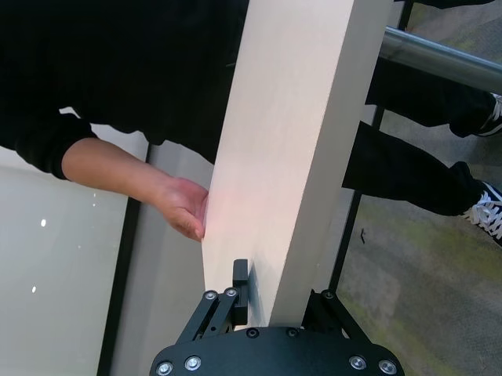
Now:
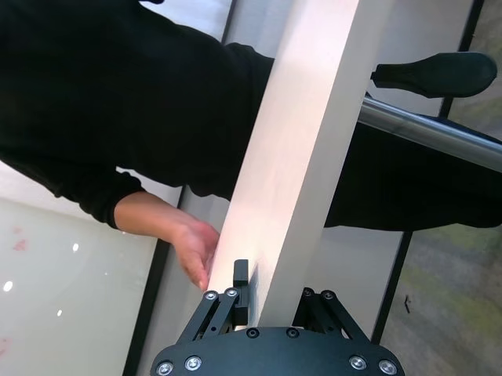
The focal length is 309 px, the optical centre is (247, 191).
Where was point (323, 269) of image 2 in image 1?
hidden
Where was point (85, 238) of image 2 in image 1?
[57, 201]
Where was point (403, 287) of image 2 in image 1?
[359, 222]
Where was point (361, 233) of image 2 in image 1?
hidden
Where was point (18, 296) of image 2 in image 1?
out of view
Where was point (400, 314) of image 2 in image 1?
[357, 246]
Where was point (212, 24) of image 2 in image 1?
out of view
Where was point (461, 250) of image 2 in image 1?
hidden
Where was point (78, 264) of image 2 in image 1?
[51, 224]
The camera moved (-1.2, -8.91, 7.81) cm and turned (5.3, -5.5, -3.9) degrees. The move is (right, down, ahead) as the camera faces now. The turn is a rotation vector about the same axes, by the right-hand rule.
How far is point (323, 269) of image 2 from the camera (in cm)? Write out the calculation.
In image 1: hidden, so can't triangulate
Estimated depth ≈ 133.8 cm
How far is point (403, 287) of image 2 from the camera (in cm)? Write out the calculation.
In image 1: (359, 222)
Lens distortion: small
With the camera's turn undone = (359, 222) rotated by (-5.3, 5.5, 3.9) degrees = (392, 262)
Shift in y = 262 - 287 = -25 px
Pixels from centre = 262 - 191 = 71 px
Depth = (focal length * move down - pixels from centre * move ahead) / shift = (309 * (-8.91) - 71 * 7.81) / (-25) = (-2753.19 - 554.51) / (-25) = -3307.7 / (-25) = 132.3 cm
